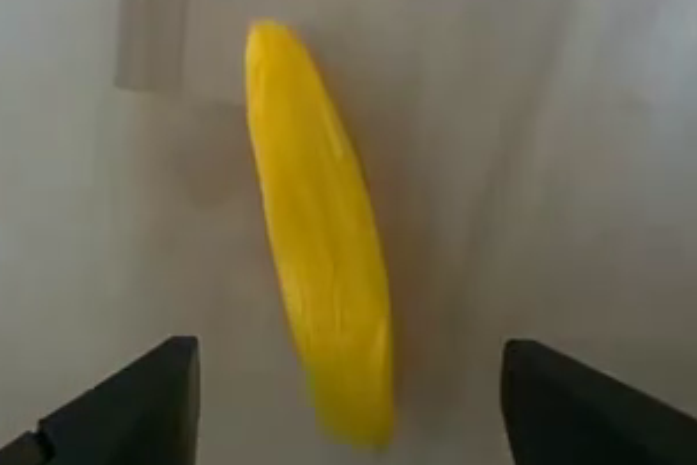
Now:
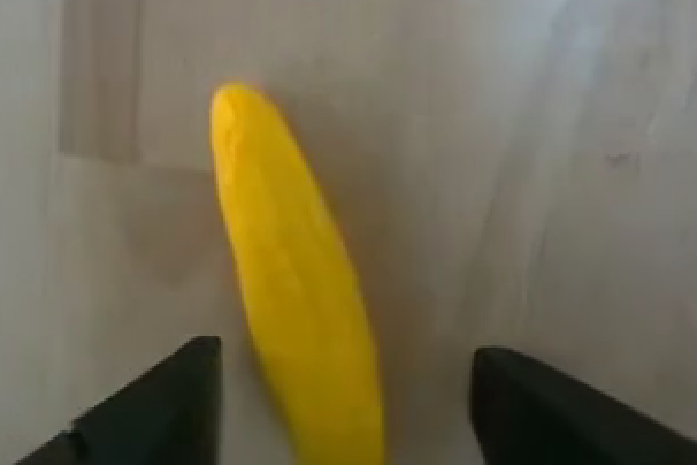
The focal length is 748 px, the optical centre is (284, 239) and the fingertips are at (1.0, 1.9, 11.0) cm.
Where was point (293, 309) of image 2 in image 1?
[311, 236]
